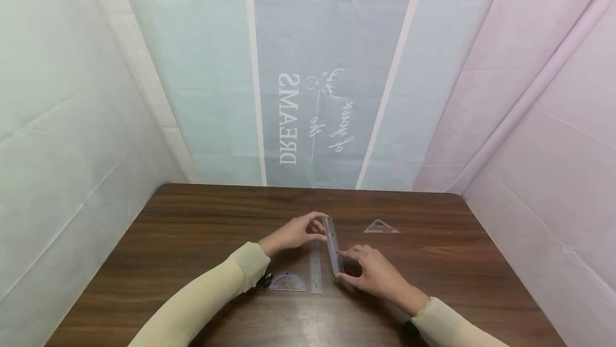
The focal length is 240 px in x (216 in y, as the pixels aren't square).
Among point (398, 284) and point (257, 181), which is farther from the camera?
point (257, 181)

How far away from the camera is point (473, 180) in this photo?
0.791 meters

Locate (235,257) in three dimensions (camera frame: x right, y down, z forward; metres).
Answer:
(-0.143, 0.183, 0.473)

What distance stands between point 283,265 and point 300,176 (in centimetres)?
29.9

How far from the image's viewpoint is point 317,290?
547 mm

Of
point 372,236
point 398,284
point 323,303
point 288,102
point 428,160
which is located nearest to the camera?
point 398,284

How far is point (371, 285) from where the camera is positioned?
478 millimetres

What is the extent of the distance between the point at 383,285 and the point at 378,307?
10.2cm

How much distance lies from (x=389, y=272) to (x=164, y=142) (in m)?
0.663

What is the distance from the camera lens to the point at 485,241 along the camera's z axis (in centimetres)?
68.0

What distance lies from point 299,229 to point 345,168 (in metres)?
0.287

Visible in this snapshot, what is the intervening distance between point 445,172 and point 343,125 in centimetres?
38.2

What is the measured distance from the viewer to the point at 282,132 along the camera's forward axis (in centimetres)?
66.0

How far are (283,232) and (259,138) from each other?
11.69 inches

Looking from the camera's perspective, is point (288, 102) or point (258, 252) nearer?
point (258, 252)

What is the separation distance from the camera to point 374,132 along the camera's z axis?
671 mm

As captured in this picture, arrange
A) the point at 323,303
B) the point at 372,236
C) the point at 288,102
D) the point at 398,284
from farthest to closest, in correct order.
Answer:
the point at 372,236 > the point at 288,102 > the point at 323,303 > the point at 398,284

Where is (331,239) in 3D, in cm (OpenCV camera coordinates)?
(5.7, 18.0, 60.2)

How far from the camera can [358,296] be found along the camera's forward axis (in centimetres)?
54.1

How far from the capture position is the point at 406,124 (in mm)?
655

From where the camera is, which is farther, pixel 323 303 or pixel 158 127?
pixel 158 127

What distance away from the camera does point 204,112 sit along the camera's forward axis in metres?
0.626

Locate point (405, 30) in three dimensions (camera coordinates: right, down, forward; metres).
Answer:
(0.198, -0.323, 0.510)
